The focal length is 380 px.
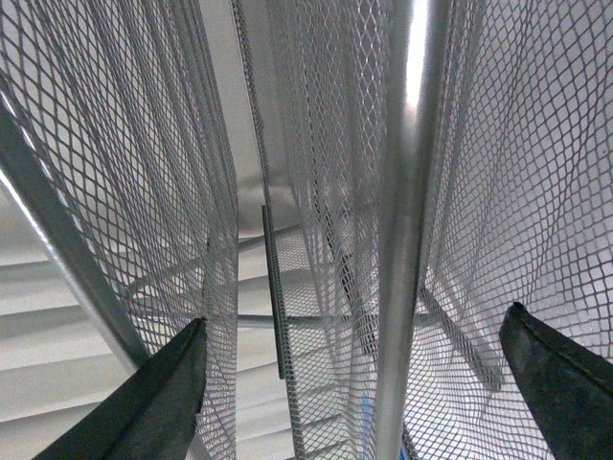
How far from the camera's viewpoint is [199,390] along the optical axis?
95 millimetres

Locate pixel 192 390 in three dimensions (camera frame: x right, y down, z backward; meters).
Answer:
(-0.027, 0.037, -0.090)

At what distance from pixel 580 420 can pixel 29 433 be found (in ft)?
2.243

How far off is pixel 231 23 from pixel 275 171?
0.506 feet

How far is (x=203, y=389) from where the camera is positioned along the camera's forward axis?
9.7 centimetres

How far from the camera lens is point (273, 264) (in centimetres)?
34.2

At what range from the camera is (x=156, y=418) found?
0.073 m

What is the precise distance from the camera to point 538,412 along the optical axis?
0.088 meters

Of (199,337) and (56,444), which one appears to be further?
(199,337)

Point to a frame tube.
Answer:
(407, 192)

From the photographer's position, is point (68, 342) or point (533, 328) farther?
point (68, 342)

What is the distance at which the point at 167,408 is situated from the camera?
77mm

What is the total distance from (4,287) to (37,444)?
271 millimetres

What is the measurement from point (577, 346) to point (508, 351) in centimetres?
2.0

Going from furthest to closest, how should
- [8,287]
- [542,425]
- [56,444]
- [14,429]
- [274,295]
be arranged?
[14,429]
[8,287]
[274,295]
[542,425]
[56,444]

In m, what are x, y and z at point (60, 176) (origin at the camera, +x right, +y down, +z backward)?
(-0.051, -0.012, -0.078)

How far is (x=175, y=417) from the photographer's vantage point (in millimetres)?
81

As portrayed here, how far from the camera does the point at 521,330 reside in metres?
0.090
